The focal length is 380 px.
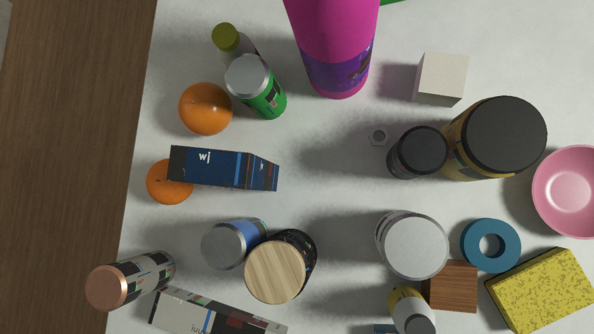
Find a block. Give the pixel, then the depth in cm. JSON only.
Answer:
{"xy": [453, 287], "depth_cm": 46.5}

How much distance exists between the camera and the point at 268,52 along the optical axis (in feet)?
1.887

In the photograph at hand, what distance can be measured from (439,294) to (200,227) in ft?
1.107

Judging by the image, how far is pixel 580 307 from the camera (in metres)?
0.468

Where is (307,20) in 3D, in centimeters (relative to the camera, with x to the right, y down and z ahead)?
(0.9, -12.3, 32.3)

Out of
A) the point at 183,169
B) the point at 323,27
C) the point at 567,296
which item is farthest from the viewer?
the point at 567,296

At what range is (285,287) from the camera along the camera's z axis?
408mm

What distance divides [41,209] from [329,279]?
1.305 metres

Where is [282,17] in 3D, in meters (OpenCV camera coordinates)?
(-0.022, -0.224, 0.576)

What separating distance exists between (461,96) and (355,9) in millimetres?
234

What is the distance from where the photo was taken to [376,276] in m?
0.530

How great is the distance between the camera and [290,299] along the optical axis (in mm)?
407

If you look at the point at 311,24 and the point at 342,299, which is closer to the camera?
the point at 311,24

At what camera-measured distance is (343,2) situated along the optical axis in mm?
304

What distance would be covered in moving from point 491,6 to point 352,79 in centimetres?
24.2

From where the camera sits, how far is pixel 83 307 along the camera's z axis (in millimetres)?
1354

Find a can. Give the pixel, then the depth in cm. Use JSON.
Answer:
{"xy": [412, 244], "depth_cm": 42.2}

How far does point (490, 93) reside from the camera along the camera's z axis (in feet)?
1.735

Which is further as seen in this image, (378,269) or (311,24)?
(378,269)
